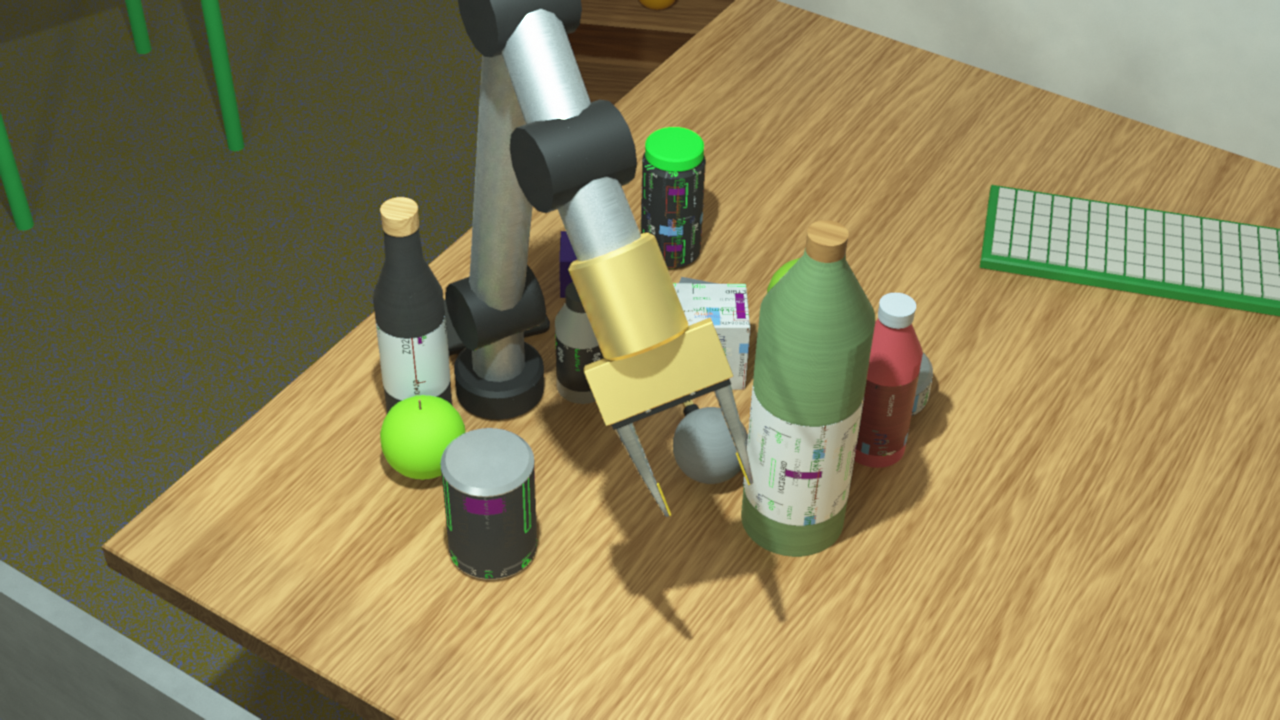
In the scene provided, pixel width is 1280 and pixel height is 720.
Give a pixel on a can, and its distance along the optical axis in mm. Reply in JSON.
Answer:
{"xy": [490, 503], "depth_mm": 1265}

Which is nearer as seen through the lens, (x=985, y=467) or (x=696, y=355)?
(x=696, y=355)

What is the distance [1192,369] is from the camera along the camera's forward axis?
1536mm

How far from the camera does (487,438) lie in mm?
1299

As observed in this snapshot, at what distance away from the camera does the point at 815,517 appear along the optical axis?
1326mm

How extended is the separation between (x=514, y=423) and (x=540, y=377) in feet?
0.16

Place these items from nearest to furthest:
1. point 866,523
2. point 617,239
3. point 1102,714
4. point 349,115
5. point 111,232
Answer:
point 617,239 < point 1102,714 < point 866,523 < point 111,232 < point 349,115

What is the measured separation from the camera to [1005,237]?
1650 millimetres

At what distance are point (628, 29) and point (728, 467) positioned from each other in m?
1.39

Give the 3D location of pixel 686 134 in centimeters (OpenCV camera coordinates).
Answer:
(4.5, -21.8, 156.6)

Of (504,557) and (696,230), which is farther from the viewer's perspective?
(696,230)

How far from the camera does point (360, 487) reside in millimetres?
1405

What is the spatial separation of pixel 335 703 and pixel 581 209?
106.6 cm

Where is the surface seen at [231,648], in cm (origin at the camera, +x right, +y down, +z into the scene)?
(-51.5, 36.4, 204.2)

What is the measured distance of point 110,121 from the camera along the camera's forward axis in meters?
2.87

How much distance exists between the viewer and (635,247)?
111.8cm

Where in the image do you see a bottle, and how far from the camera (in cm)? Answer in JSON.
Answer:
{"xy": [409, 312], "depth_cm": 135.8}

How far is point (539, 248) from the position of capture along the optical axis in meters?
1.65

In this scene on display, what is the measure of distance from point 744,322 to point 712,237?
0.23m
